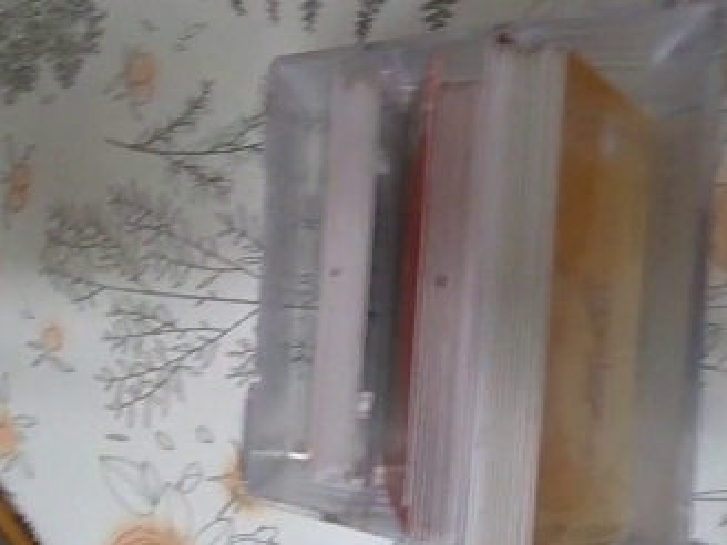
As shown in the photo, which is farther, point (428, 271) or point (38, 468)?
point (38, 468)

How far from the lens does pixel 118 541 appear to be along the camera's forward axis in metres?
0.27

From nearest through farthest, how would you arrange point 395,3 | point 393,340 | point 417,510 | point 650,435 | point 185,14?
point 417,510 → point 393,340 → point 650,435 → point 395,3 → point 185,14

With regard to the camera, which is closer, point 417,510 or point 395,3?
point 417,510

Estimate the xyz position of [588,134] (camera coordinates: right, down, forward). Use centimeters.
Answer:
(3.8, -2.3, 14.7)

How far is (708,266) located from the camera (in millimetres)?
201

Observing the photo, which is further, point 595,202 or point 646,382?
point 646,382

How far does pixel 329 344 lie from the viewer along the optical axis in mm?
183

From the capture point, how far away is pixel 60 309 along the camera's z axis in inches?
11.34

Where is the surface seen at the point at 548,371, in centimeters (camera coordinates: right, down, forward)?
(2.9, 1.6, 13.8)

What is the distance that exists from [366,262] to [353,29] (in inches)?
3.66

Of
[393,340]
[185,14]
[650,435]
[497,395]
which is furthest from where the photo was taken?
[185,14]

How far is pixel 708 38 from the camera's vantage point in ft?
0.67

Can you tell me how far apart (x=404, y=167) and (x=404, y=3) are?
78mm

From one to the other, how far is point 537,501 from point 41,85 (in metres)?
0.24

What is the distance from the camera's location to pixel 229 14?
265 millimetres

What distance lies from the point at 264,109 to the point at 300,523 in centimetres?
12.1

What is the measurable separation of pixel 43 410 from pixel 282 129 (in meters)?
0.13

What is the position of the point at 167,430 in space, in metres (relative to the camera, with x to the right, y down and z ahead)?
(-0.061, 0.049, 0.266)

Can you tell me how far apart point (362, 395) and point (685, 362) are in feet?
0.26

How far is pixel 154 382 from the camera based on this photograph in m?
0.27

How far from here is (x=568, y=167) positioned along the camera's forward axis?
141mm

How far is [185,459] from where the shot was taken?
26.2 centimetres
